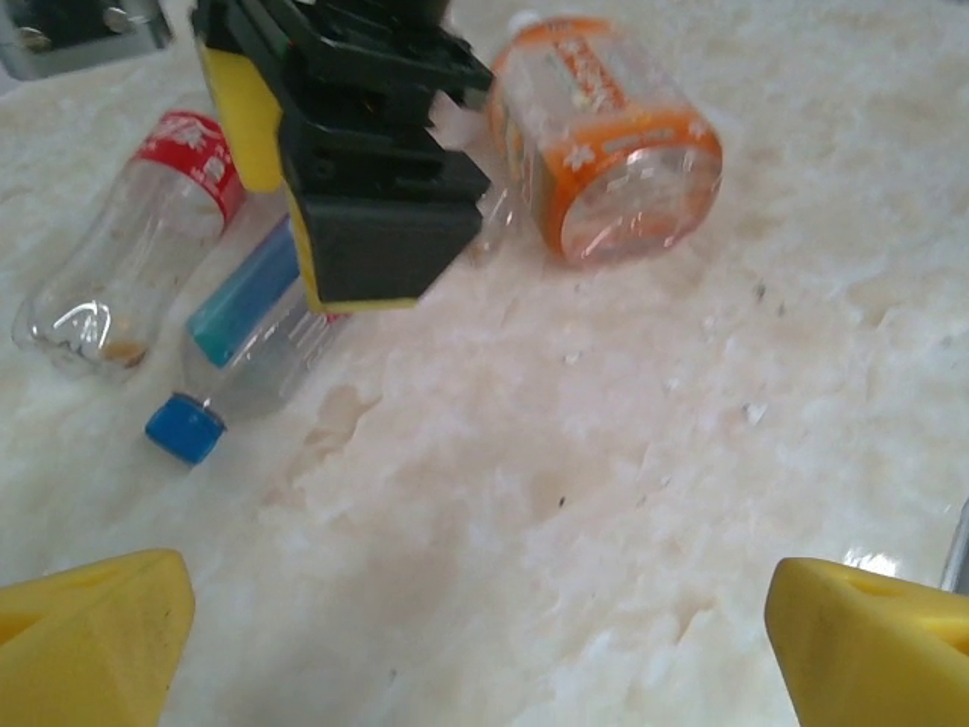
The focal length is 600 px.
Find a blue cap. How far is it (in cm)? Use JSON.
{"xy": [183, 427], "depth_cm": 27.3}
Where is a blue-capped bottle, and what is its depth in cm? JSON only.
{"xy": [253, 341], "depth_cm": 31.2}
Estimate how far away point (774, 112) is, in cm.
42.7
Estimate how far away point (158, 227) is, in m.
0.329
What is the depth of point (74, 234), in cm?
39.3
